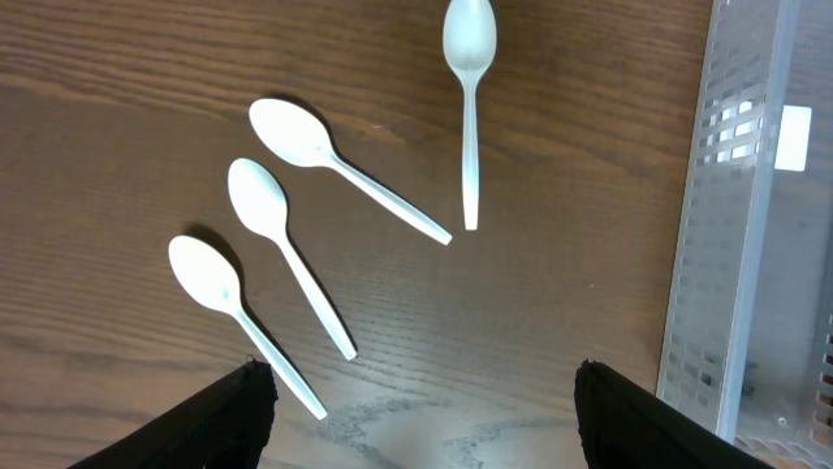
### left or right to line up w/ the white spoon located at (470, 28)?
Right

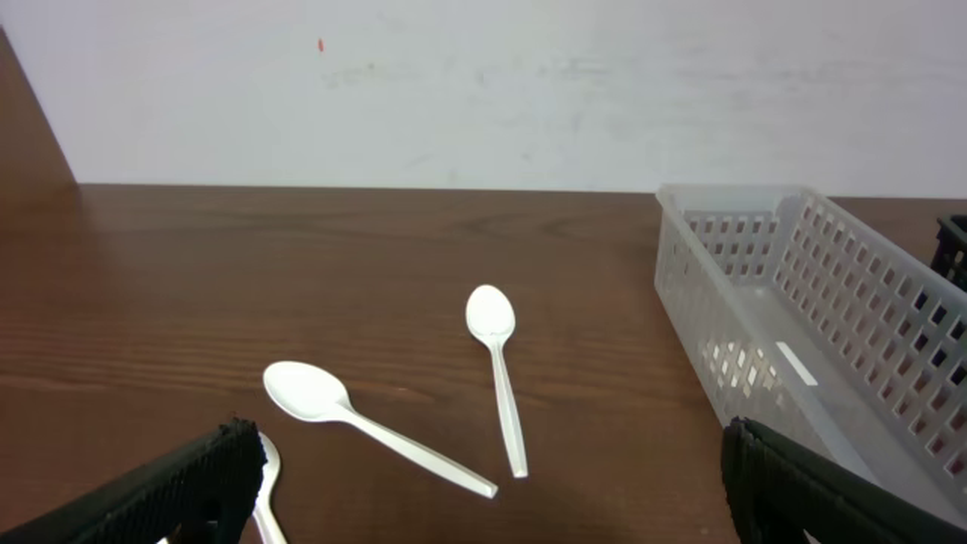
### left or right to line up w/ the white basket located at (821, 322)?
Right

